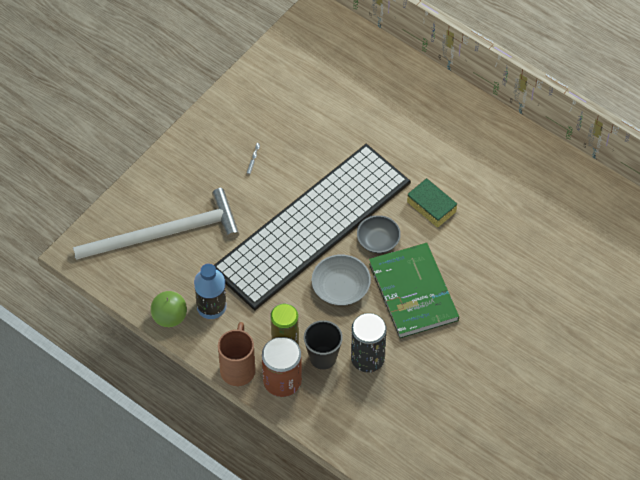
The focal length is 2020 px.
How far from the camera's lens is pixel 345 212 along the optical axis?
4.061 meters

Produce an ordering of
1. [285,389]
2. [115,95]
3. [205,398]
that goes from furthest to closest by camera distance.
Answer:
[115,95], [205,398], [285,389]

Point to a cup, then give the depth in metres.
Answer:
(323, 343), 3.905 metres

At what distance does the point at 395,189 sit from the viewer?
4093mm

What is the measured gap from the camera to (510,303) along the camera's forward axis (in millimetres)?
3966

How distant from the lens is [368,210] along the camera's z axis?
4.067m

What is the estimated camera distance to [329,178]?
4.105 metres

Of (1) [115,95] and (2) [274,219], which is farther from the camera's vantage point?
(1) [115,95]

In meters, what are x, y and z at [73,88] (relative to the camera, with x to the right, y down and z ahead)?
(-0.635, -0.391, 5.201)

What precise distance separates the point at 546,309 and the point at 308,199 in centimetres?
53.0

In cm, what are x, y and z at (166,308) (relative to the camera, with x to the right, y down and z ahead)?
(-29.6, 13.2, 389.0)

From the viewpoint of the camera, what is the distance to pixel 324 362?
3854mm

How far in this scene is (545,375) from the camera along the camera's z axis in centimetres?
388.0

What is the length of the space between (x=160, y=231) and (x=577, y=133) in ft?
2.865

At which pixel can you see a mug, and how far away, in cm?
(236,356), 390.0 cm

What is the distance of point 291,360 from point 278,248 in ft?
1.052

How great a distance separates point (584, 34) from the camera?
528.9 centimetres

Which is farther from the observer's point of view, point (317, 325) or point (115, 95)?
point (115, 95)

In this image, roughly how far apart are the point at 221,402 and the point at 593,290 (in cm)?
110.0
